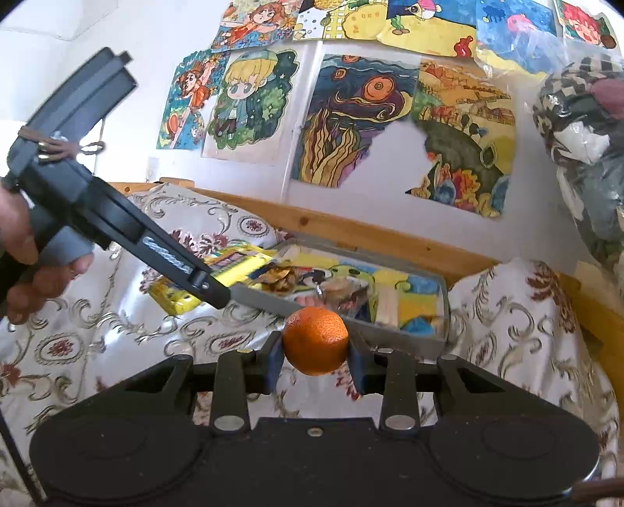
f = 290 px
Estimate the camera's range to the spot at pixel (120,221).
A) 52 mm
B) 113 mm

B

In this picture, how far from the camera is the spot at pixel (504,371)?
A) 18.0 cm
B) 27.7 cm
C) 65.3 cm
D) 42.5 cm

B

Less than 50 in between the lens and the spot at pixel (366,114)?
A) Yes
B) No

A

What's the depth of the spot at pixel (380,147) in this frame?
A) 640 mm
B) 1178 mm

A

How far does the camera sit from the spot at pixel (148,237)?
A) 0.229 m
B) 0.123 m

B

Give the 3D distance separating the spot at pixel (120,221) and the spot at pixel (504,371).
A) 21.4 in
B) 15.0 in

B

